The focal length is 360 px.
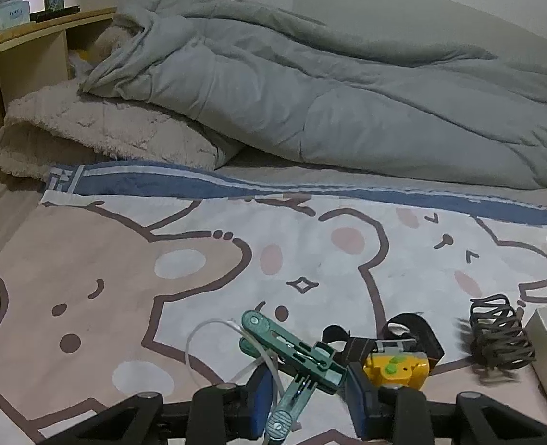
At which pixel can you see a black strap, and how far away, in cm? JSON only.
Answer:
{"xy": [427, 336], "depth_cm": 33.1}

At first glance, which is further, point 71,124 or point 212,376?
point 71,124

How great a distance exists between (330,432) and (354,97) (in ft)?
2.03

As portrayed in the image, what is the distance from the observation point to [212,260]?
0.44 m

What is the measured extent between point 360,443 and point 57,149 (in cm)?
63.6

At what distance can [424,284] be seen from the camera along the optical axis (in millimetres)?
411

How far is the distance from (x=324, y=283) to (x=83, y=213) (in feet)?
1.18

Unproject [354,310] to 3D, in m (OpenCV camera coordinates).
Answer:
(0.090, 0.096, 0.381)

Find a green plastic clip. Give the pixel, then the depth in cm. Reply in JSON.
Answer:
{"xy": [298, 362], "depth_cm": 13.8}

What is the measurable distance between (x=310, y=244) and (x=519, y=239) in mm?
356

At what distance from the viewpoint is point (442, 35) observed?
988 millimetres

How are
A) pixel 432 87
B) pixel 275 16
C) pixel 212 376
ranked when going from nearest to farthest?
pixel 212 376, pixel 432 87, pixel 275 16

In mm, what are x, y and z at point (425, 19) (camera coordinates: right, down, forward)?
(464, -692, 968)

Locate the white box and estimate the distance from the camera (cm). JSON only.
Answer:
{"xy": [546, 349], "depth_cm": 28.5}

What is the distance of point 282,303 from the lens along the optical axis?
38.7cm

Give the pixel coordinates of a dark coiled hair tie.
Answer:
(497, 338)

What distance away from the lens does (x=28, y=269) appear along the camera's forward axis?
37.9cm

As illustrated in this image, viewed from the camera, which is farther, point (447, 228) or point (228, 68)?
point (228, 68)

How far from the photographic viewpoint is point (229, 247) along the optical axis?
45.6 centimetres

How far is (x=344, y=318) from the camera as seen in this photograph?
0.37 meters

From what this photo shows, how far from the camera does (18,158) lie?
0.55 meters

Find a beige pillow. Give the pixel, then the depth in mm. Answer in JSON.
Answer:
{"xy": [94, 133], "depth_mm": 527}

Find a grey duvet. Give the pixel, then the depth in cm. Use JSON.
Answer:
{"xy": [358, 95], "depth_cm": 69.3}
